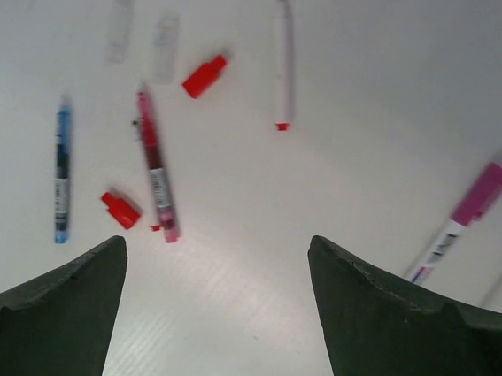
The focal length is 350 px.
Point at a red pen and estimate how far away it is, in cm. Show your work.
Position in the image: (158, 180)
Edges: (141, 86), (167, 241)
Apparent size = sqrt((167 - 141)^2 + (241 - 86)^2) = 157 px
True size: about 12.0 cm
Distance = focal length * true size / apparent size = 350 * 12.0 / 157 = 26.8 cm
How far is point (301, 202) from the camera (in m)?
0.248
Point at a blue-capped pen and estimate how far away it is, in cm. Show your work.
Position in the image: (64, 115)
Edges: (60, 242), (64, 97)
Apparent size = sqrt((64 - 60)^2 + (242 - 97)^2) = 145 px
True size: about 12.1 cm
Distance = focal length * true size / apparent size = 350 * 12.1 / 145 = 29.2 cm
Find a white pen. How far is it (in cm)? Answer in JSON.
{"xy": [282, 28], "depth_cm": 22.6}
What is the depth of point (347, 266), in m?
0.106
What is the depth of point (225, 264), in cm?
27.2
